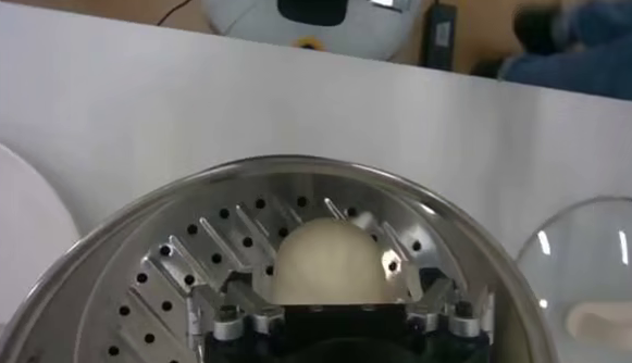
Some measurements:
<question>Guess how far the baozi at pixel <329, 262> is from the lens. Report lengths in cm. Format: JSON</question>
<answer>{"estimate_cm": 23}</answer>
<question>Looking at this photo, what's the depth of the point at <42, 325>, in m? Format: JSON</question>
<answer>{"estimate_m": 0.18}</answer>
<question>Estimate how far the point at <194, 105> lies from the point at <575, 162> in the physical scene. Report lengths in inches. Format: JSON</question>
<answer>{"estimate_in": 18}</answer>
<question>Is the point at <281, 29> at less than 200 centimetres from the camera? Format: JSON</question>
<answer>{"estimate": true}</answer>
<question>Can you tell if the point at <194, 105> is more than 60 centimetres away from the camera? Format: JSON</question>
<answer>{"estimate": false}</answer>
